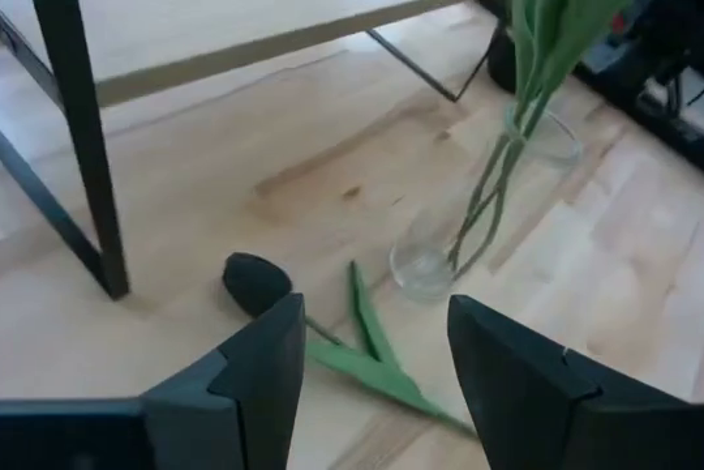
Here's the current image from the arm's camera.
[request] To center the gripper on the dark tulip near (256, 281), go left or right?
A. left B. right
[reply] A
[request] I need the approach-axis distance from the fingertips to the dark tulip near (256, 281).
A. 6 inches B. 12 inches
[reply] A
